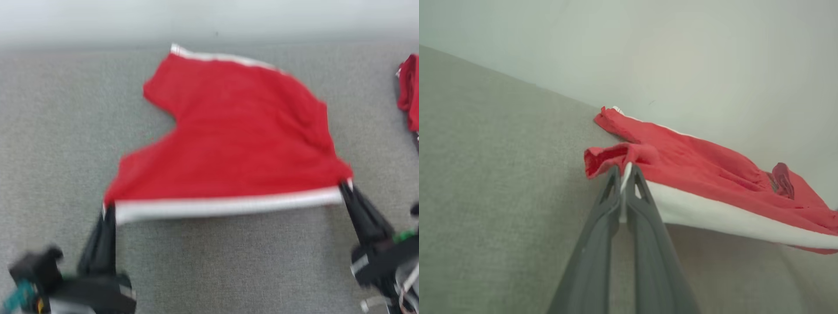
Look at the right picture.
Prompt: Could you check which is nearer to the camera, the garment at pixel column 711, row 174 or the spot at pixel column 525, row 140? Use a full sentence.
Response: Between the spot at pixel column 525, row 140 and the garment at pixel column 711, row 174, the nearer to the camera turns out to be the spot at pixel column 525, row 140.

Prompt: So how far away from us is the spot at pixel column 826, row 124 in this picture? Give it in millimetres. Use a full sentence.
Response: Seen from the camera, the spot at pixel column 826, row 124 lies at a depth of 732 mm.

Prompt: From where this photo was taken, how far away is the spot at pixel column 585, row 196? Give it in millimetres. Use a full sentence.
Response: The camera sees the spot at pixel column 585, row 196 at a depth of 209 mm.

